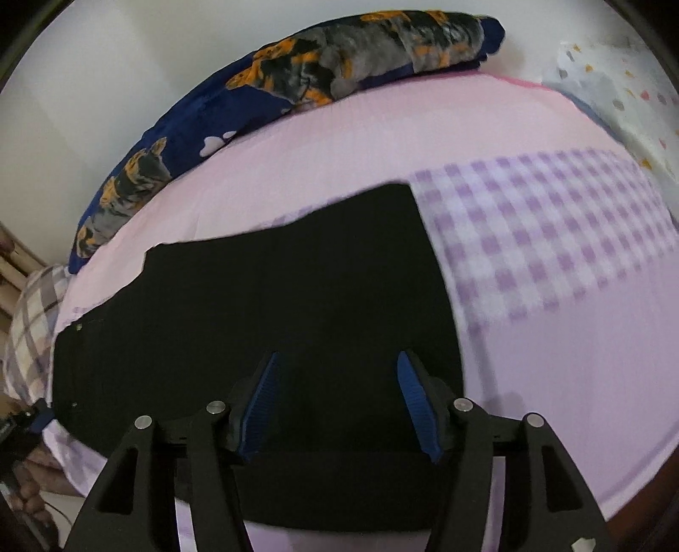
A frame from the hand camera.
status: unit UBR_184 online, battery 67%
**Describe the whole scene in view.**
A black cloth is spread out on a bed covered in pink and lilac bedding with a purple gingham band. A rolled or folded dark blue patterned fabric lies along the far edge by a pale wall. Two black gripper jaws with blue pads reach in from the bottom of the view.

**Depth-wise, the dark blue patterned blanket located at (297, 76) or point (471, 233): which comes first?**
Point (471, 233).

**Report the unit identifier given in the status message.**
UBR_184

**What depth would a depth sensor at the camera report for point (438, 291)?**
13.6 cm.

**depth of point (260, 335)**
15.8 cm.

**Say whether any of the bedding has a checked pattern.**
Yes, it does.

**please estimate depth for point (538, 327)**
11.1 cm.

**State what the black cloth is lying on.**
The black cloth is lying on the pink and lilac bedding.

